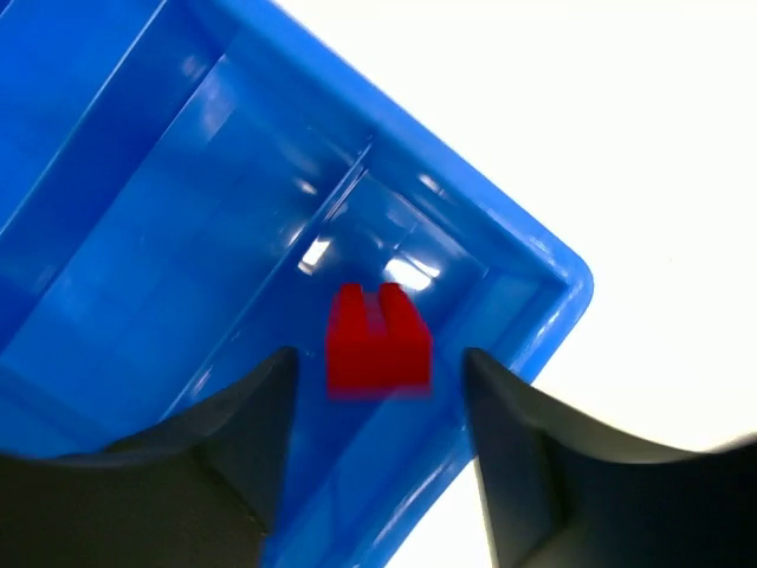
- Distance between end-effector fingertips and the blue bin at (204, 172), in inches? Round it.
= 5
